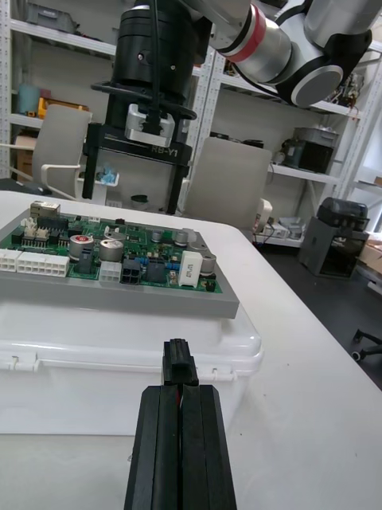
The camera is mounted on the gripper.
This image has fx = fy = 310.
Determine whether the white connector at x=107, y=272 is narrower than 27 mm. Yes.
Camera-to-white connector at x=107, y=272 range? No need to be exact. 221 mm.
